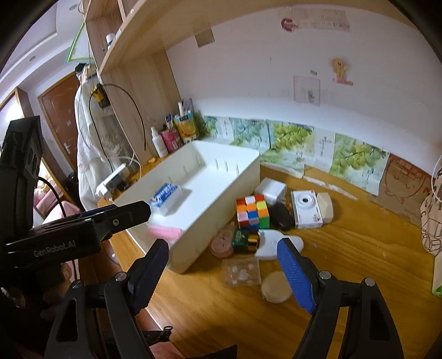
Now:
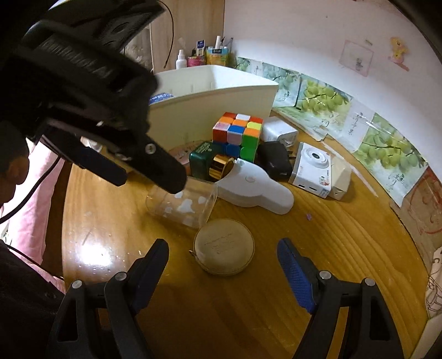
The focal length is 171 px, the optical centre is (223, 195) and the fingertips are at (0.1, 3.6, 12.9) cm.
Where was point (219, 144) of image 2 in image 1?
[245, 228]
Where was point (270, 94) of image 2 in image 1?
[256, 165]
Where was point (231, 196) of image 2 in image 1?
[268, 257]
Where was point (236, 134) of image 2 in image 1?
[255, 219]
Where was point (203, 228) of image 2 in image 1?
[263, 283]
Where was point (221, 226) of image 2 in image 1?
[272, 277]
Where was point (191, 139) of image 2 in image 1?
[220, 226]
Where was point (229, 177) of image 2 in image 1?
[261, 247]
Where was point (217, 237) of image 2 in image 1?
[274, 284]
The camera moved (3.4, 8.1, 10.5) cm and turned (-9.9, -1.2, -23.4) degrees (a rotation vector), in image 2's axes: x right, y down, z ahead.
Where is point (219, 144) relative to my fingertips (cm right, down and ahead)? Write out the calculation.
Same point in image 1: (245, 228)
Lens distortion: small
Without the rotation = (245, 228) rotated by (9.9, 1.2, 23.4) degrees = (239, 205)
Parallax in y = 205 - 144 = 61 px
Pixels from centre = 205 - 195 = 10 px
Depth = (focal length × move down - pixels from centre × move ahead) / parallax = (171 × 8.1 - 10 × 10.5) / 61 = (1385.1 - 105) / 61 = 1280.1 / 61 = 21.0 cm
Right of the camera ≈ -0.6 cm
Down from the camera ≈ -6.5 cm
From the fingertips = (right, down, depth) - fingertips = (-0.6, -6.5, 21.0) - (0.1, 3.6, 12.9) = (-0.7, -10.1, 8.1) cm
Between the fingers? no
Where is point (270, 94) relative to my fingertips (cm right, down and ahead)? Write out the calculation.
Same point in image 1: (256, 165)
Lens distortion: too large to triangulate
Depth ≈ 24.7 cm
Right of the camera ≈ 7.9 cm
Down from the camera ≈ -17.1 cm
From the fingertips = (right, down, depth) - fingertips = (7.9, -17.1, 24.7) - (0.1, 3.6, 12.9) = (7.8, -20.7, 11.8) cm
Between the fingers? no
